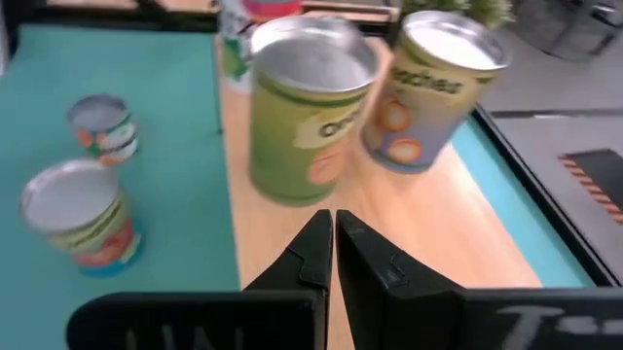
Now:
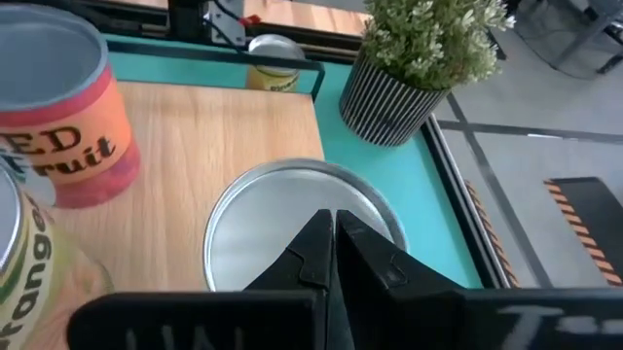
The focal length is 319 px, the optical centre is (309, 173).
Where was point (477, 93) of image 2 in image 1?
hidden
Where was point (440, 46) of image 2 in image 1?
[465, 0]
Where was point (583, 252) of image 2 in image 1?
[608, 217]
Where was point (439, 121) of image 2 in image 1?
hidden
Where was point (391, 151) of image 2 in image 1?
hidden
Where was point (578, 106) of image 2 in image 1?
[578, 86]
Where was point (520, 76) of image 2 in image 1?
[517, 65]
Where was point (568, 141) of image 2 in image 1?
[575, 118]
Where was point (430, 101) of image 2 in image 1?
hidden
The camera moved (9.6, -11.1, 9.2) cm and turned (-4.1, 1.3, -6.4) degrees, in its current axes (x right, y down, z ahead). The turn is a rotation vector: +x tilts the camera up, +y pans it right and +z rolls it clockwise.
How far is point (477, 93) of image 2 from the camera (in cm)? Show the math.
Match in image 1: hidden, so can't triangulate
Estimated depth: about 204.0 cm
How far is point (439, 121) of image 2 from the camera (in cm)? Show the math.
Match in image 1: hidden, so can't triangulate
Estimated depth: about 179.5 cm
